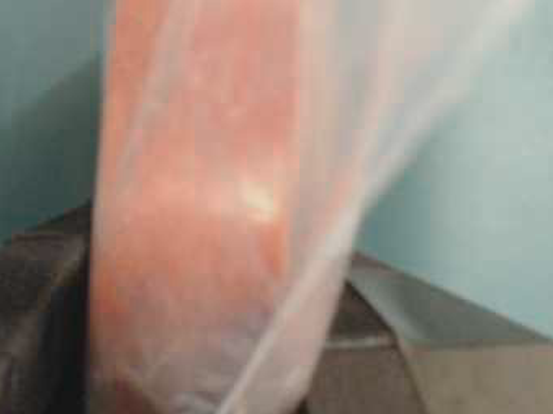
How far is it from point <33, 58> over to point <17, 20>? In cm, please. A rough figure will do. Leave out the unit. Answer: 1
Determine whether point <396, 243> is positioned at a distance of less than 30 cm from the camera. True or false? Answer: true
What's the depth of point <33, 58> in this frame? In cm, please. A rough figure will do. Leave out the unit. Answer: 20
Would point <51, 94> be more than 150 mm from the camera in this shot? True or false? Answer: true
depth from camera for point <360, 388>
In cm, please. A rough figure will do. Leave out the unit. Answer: 8
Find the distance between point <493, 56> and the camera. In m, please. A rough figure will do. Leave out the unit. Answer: 0.22
